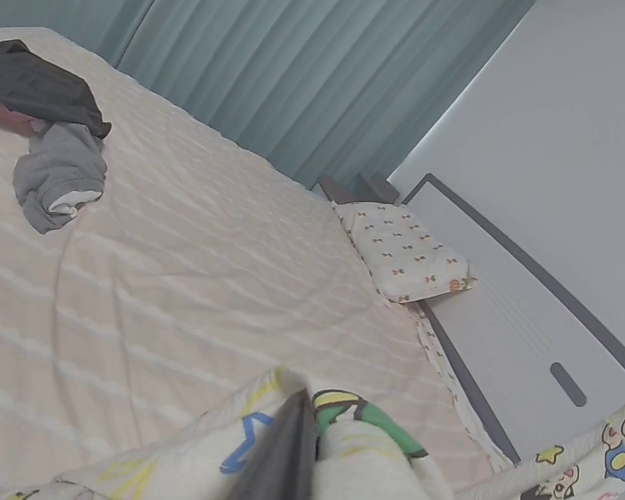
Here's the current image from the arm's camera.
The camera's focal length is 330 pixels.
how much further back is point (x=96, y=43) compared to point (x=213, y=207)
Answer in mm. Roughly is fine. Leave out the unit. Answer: 389
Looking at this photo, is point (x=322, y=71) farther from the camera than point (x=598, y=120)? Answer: yep
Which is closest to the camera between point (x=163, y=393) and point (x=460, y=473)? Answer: point (x=163, y=393)
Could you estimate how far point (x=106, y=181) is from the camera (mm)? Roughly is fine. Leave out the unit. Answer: 606
